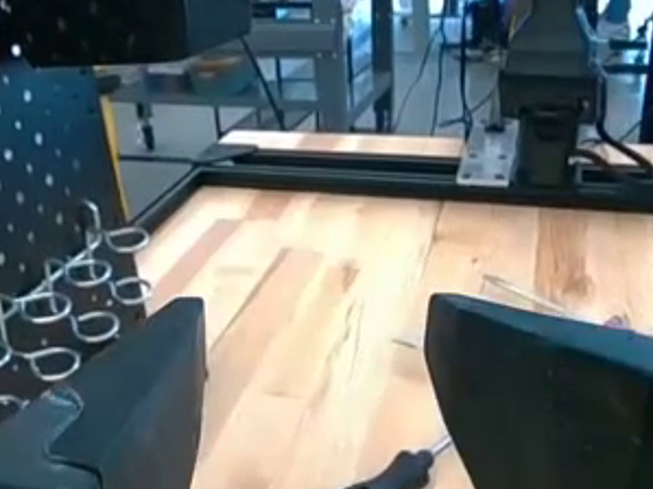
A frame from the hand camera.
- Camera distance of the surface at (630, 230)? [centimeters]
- It's roughly 65.5 cm from the lens.
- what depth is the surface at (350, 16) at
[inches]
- 93.4 in or so.
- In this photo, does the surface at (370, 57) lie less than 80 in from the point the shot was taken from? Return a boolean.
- false
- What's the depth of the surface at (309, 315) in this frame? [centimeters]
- Estimated at 55.9 cm.
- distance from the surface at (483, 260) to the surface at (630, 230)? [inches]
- My estimate is 5.6 in.
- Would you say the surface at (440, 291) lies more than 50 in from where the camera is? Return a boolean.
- false
